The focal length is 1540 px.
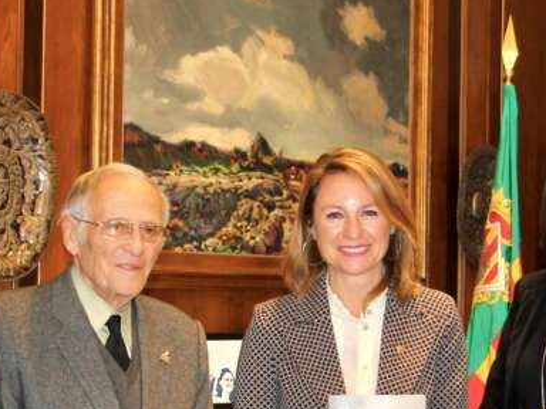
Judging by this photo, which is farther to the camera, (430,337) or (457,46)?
(457,46)

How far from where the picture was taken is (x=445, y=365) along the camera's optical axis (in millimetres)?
2972

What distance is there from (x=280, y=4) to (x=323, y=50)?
0.25 metres

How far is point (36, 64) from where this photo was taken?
4.94 meters

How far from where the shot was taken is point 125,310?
295 cm

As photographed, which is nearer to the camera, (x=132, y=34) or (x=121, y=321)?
(x=121, y=321)

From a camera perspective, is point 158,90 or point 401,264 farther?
point 158,90

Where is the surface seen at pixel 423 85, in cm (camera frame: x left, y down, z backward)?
(-59, -47, -610)

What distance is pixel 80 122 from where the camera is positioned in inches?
199

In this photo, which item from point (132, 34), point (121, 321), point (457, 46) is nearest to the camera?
point (121, 321)

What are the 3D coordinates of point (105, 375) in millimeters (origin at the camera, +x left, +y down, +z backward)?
(303, 313, -2832)

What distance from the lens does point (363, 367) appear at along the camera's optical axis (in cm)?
294

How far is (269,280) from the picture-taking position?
5.55 metres

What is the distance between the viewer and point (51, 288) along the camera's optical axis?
115 inches

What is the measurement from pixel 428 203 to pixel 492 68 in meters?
0.68

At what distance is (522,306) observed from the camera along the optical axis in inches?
118

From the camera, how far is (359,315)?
9.81 ft

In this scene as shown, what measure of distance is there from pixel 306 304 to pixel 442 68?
3378 mm

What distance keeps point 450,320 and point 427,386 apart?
0.50ft

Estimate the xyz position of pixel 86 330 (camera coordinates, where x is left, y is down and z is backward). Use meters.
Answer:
(0.34, 0.23, -2.86)

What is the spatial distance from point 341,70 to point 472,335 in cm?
113

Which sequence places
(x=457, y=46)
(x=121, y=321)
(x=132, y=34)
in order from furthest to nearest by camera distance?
(x=457, y=46) → (x=132, y=34) → (x=121, y=321)

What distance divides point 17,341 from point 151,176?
2398mm
